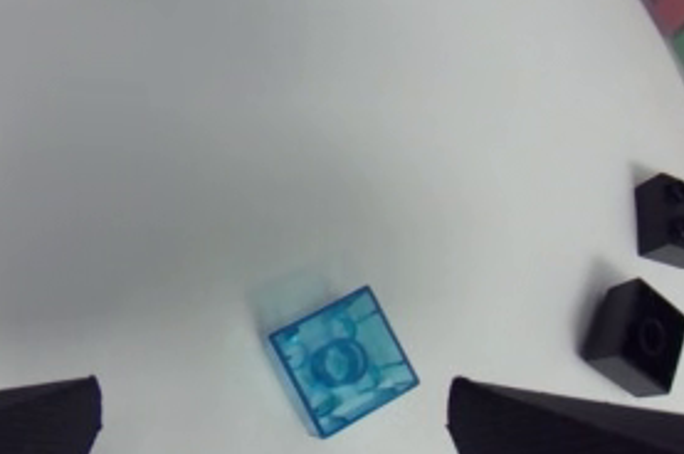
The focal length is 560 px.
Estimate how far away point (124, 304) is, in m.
0.165
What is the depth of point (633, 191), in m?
0.208
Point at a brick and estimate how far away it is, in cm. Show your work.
Location: (342, 356)
Opposite edges: (314, 309), (369, 414)
Size in pixels = √((369 − 314)² + (414 − 309)²) = 119 px
Real size ≈ 3.2 cm
Distance from the camera = focal length × real size / size in pixels = 560 × 3.2 / 119 = 15.1 cm
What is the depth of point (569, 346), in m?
0.184
